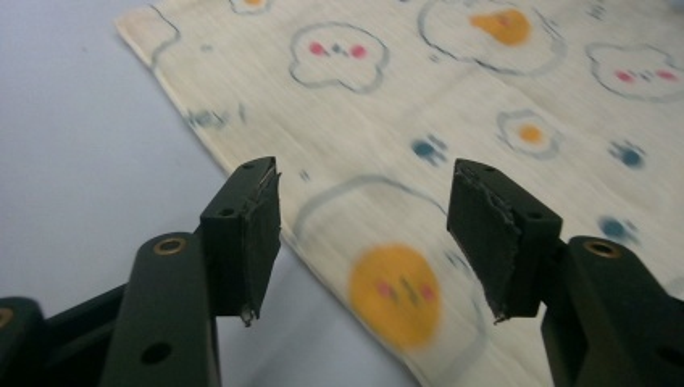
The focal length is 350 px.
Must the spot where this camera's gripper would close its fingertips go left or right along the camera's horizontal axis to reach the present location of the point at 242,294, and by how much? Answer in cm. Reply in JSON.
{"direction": "left", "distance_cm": 3.2}

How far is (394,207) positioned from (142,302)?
103mm

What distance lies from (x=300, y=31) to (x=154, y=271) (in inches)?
6.62

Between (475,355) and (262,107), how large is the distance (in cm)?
13.6

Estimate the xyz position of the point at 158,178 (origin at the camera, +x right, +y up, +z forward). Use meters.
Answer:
(-0.075, 0.006, 0.144)

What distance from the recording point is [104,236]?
130mm

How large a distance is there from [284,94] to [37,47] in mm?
127

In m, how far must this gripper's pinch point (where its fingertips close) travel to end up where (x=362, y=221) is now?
0.03

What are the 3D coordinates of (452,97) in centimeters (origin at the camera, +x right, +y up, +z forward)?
(5.6, 4.9, 17.6)

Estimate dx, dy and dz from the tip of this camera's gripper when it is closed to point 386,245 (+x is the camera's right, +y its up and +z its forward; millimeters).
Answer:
(8, -13, 22)

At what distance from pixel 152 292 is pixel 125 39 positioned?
176 mm

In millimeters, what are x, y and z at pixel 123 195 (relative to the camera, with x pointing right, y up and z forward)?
(-87, -1, 138)

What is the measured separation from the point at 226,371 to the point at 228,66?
14.0 centimetres

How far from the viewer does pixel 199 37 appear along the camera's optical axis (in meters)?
0.19

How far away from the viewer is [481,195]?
0.288 feet

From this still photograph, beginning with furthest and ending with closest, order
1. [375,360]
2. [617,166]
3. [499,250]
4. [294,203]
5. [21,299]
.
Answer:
[617,166] → [294,203] → [375,360] → [499,250] → [21,299]

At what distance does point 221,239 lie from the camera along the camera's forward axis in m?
0.07

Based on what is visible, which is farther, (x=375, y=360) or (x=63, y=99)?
(x=63, y=99)

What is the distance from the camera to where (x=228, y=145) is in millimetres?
154

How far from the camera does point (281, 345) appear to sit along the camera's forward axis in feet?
0.38

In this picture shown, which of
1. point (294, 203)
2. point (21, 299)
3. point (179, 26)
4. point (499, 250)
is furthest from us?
point (179, 26)

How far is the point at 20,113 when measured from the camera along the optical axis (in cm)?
15.3

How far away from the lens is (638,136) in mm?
175

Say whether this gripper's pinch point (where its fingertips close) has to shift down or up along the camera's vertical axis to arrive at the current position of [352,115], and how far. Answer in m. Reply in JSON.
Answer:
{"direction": "up", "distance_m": 0.045}

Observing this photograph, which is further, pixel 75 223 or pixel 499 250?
pixel 75 223

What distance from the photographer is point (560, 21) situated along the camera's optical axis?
0.706 ft

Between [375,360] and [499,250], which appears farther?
[375,360]
